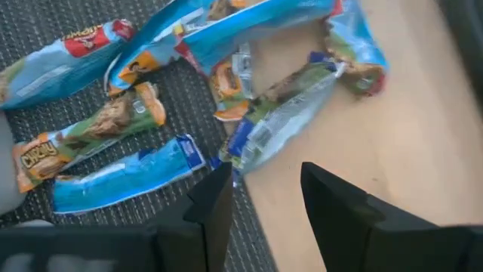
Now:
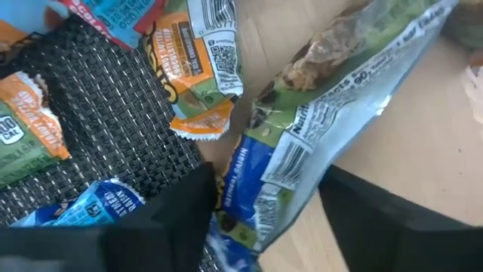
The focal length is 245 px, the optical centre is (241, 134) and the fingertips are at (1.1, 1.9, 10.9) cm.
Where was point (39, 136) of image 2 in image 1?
[152, 112]
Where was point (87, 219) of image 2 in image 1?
[171, 152]
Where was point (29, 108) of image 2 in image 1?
[149, 98]
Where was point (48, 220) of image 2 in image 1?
[147, 154]
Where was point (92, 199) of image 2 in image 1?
[174, 142]
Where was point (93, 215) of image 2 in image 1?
[174, 150]
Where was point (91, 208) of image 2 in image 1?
[174, 147]
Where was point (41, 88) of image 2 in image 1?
[155, 90]
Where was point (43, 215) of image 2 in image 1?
[144, 152]
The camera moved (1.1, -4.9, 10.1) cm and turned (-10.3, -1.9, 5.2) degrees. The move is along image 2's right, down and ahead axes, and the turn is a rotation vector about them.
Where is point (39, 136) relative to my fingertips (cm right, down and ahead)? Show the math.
Same point in image 1: (152, 112)
Lens distortion: small
With the camera's turn undone = (152, 112) rotated by (10.3, 1.9, -5.2) degrees = (155, 75)
Disparity in x = 155 - 39 = 116 px
Pixels from centre = 155 - 241 = -86 px
Depth = (focal length * move right - pixels from centre * move ahead) / disparity = (245 * 1.1 - (-86) * 10.1) / 116 = (269.5 - (-868.6)) / 116 = 1138.1 / 116 = 9.8 cm
Right of the camera = (x - centre x) * depth / focal length = (39 - 241) * 9.8 / 245 = -8.1 cm
Down from the camera = (y - centre y) * depth / focal length = (136 - 134) * 9.8 / 245 = 0.1 cm
Offset = (right, down, depth) - fingertips = (-8.1, 0.1, 9.8) - (1.1, 1.9, 10.9) = (-9.2, -1.8, -1.1) cm
Between the fingers? no
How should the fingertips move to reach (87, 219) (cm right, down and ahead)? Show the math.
Same point in image 1: (171, 152)
Lens distortion: small
With the camera's turn undone = (171, 152) rotated by (10.3, 1.9, -5.2) degrees = (180, 114)
Disparity in y = 114 - 219 = -105 px
Pixels from centre = 114 - 134 = -20 px
Depth = (focal length * move down - pixels from centre * move ahead) / disparity = (245 * (-4.9) - (-20) * 10.1) / (-105) = (-1200.5 - (-202)) / (-105) = -998.5 / (-105) = 9.5 cm
Right of the camera = (x - centre x) * depth / focal length = (87 - 241) * 9.5 / 245 = -6.0 cm
Down from the camera = (y - centre y) * depth / focal length = (219 - 134) * 9.5 / 245 = 3.3 cm
Offset = (right, down, depth) - fingertips = (-6.0, 3.3, 9.5) - (1.1, 1.9, 10.9) = (-7.1, 1.4, -1.4) cm
Between the fingers? no
